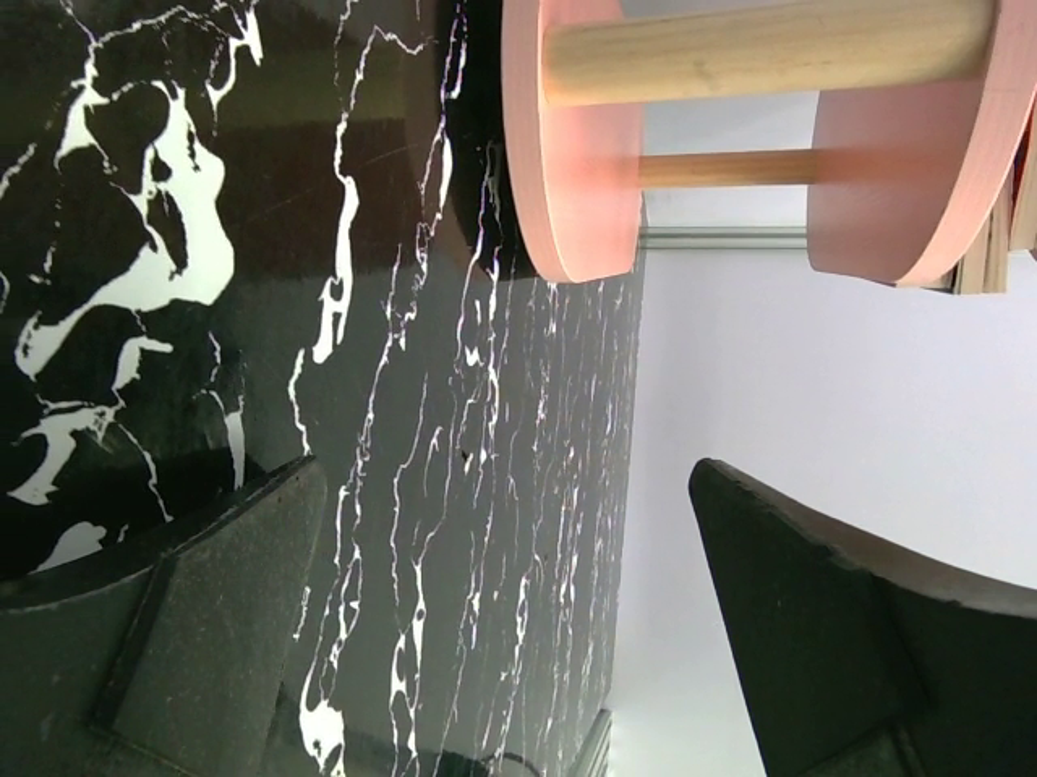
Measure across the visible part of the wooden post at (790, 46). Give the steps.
True size ~ 14.9 cm
Edges: (545, 62), (991, 33)
Size in the image = sqrt((991 - 545)**2 + (62 - 33)**2) = 447 px
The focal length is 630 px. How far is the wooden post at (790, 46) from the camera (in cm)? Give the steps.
Depth = focal length * true size / size in the image = 630 * 14.9 / 447 = 21.0 cm
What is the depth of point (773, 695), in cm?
10.6
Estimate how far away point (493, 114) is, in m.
0.280
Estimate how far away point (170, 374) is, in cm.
11.8
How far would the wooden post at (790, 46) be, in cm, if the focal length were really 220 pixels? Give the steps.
Depth = focal length * true size / size in the image = 220 * 14.9 / 447 = 7.3 cm
